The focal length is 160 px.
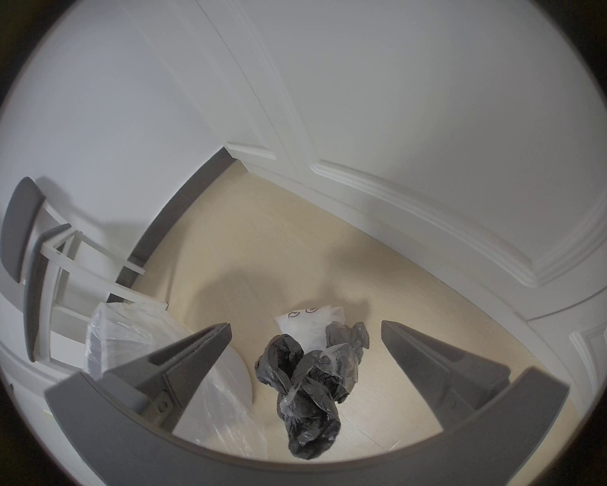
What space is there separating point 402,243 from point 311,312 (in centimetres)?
17.2

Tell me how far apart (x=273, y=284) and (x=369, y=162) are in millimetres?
275

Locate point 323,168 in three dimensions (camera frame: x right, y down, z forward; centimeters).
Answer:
(2.8, -10.3, 21.2)

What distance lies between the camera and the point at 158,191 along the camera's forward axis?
55.5 cm

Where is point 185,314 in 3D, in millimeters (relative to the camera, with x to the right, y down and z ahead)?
(-326, 193, 371)

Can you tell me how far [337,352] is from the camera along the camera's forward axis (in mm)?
124

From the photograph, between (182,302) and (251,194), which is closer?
(182,302)

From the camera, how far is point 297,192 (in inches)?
15.91

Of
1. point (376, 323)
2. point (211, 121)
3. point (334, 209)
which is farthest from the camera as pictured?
point (211, 121)

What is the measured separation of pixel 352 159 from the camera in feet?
0.515

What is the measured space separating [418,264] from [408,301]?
0.208 ft

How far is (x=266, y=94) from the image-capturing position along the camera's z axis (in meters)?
0.153

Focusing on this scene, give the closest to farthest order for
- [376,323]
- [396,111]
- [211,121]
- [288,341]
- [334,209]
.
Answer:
[396,111]
[288,341]
[376,323]
[334,209]
[211,121]

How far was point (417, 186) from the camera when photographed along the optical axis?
12.1cm

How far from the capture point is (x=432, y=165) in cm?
9.5

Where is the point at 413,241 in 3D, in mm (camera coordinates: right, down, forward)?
(147, -4, 194)

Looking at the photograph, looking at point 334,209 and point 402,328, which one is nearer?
point 402,328

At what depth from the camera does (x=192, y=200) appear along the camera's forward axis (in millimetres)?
688

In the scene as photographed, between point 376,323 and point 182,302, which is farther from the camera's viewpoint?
point 182,302

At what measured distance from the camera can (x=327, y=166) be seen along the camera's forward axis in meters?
0.205

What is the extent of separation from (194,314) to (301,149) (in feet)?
1.488

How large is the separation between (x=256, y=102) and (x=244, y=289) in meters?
0.347

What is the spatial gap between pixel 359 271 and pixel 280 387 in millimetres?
224
